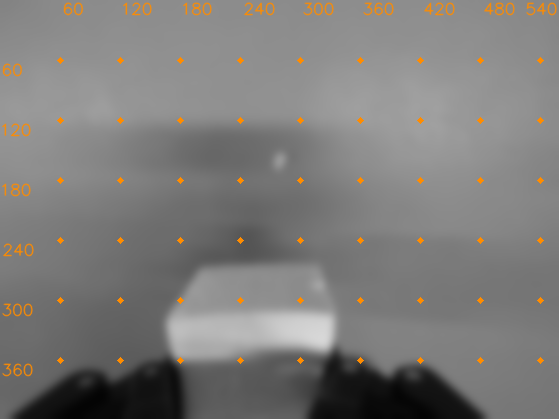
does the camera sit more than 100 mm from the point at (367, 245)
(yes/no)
yes

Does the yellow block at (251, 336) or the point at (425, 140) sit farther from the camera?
the point at (425, 140)

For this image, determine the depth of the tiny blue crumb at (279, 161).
approximately 247 mm

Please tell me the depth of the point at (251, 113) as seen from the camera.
approximately 243 mm

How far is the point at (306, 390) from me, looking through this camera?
approximately 118 mm

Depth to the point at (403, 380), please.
approximately 105 mm

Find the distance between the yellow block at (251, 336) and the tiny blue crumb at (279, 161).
approximately 155 mm

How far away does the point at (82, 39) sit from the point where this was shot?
approximately 246 mm

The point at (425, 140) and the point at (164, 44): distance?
approximately 197 mm

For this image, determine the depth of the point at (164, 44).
approximately 239 mm

